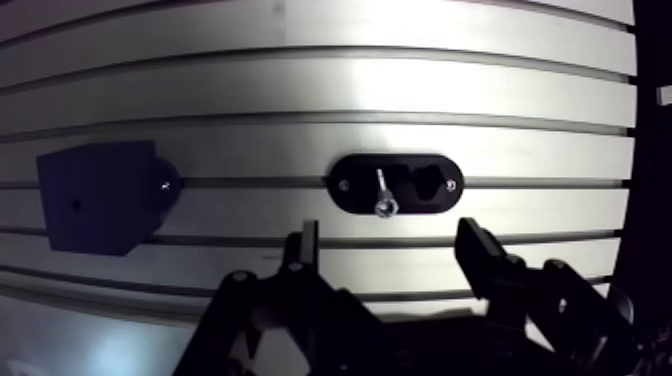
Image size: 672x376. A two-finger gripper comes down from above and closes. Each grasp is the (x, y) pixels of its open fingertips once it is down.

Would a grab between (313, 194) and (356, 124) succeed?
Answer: No

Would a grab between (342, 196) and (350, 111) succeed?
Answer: No

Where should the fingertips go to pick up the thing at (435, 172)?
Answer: [[395, 144], [399, 232]]

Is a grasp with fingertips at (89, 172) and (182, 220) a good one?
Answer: No

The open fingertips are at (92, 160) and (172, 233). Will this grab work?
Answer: No

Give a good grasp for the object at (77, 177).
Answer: [[125, 136], [136, 252]]

